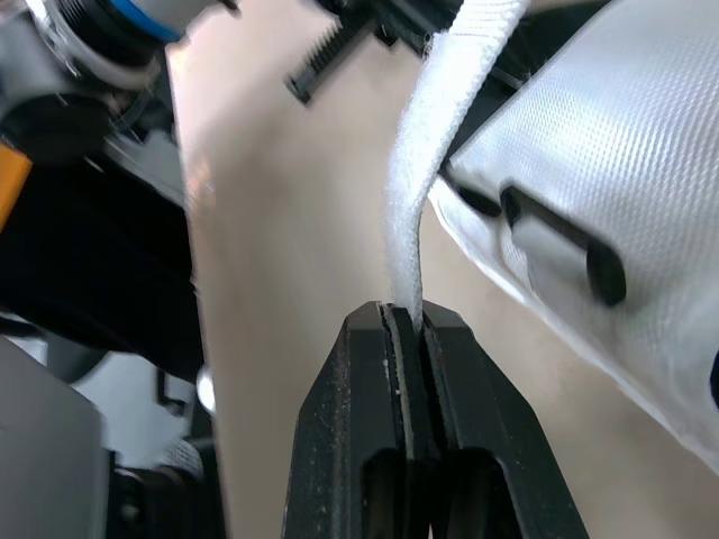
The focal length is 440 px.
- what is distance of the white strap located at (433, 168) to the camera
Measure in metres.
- about 0.074 metres
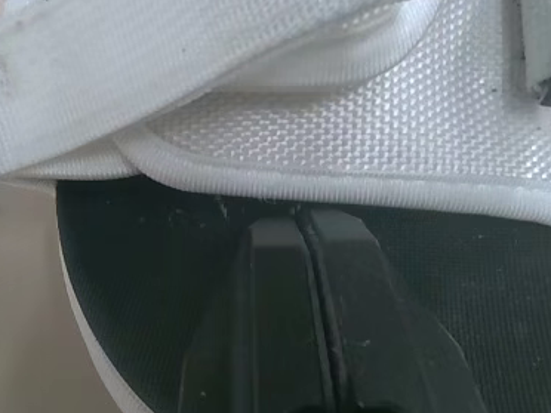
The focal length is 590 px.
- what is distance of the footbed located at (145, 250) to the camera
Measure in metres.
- about 0.099 metres
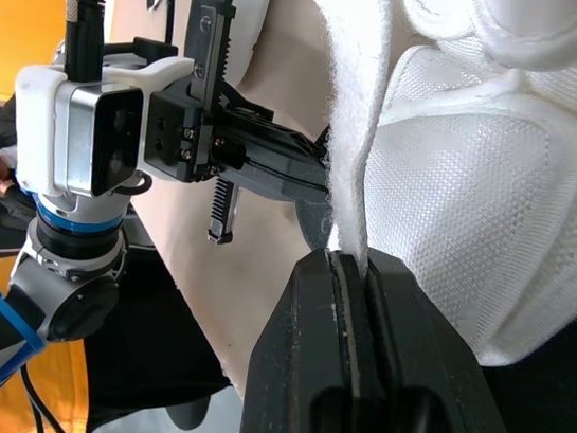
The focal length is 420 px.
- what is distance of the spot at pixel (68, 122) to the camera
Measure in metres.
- about 0.150 metres
